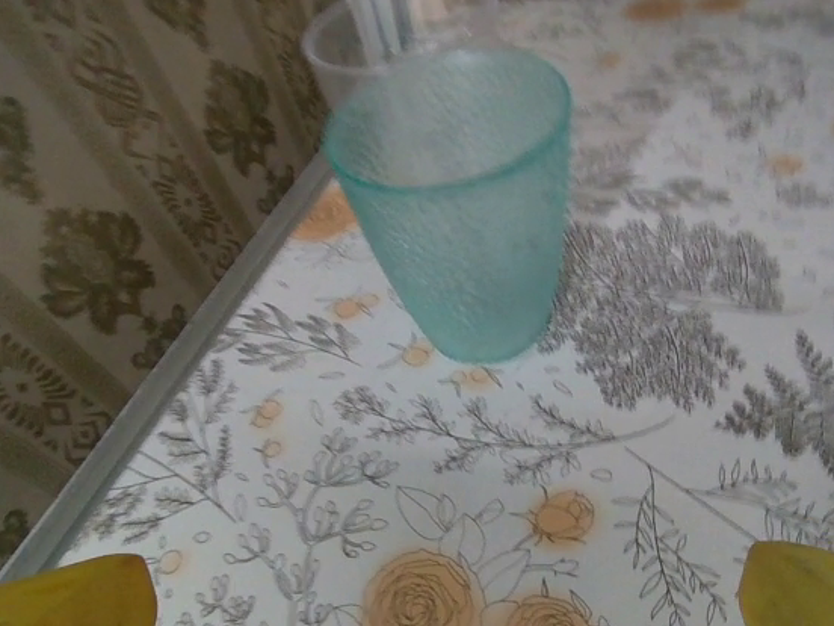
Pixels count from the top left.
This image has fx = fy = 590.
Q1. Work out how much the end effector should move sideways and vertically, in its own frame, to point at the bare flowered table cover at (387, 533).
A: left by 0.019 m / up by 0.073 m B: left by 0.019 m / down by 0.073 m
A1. B

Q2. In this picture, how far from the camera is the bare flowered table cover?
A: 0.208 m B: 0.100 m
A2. A

